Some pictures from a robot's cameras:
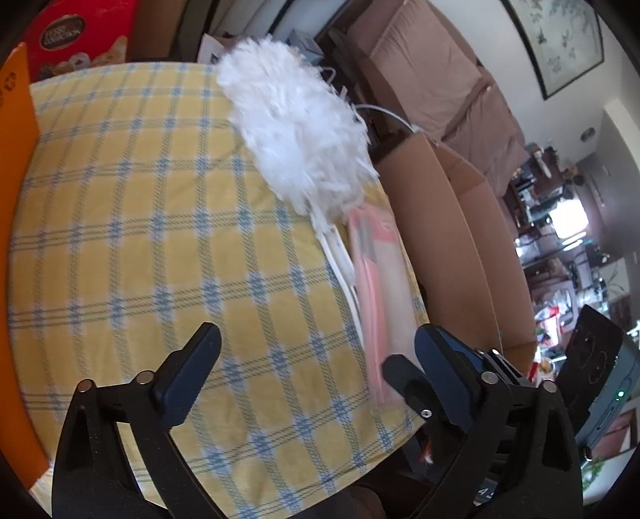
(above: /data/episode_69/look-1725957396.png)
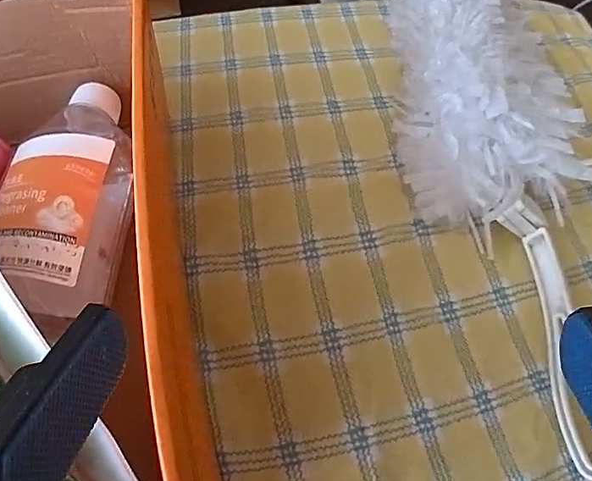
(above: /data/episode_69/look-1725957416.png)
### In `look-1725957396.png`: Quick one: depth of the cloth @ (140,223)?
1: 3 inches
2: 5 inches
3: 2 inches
2: 5 inches

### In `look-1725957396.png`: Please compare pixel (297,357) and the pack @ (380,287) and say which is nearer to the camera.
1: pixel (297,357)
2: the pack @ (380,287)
1: pixel (297,357)

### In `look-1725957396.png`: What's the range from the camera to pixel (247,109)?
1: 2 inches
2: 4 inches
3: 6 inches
3: 6 inches

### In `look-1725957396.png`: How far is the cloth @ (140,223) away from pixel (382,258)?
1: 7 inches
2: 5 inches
1: 7 inches

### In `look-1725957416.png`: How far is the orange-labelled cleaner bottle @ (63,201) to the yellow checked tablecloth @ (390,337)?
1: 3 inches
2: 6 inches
2: 6 inches

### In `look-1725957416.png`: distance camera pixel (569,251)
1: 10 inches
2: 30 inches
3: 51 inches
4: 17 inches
1: 10 inches

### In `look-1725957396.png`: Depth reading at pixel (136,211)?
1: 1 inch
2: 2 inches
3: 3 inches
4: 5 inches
4: 5 inches

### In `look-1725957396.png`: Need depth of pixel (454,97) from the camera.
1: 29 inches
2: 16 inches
1: 29 inches

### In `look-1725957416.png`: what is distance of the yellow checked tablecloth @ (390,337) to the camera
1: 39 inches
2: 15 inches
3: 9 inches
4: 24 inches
3: 9 inches

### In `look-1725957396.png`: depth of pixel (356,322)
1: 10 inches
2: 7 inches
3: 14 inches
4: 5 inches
2: 7 inches

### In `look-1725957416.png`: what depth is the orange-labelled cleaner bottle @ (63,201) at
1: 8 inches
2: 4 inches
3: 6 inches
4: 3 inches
1: 8 inches

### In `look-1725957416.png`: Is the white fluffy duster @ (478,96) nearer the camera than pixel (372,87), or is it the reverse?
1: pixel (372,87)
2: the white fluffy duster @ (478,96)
2: the white fluffy duster @ (478,96)

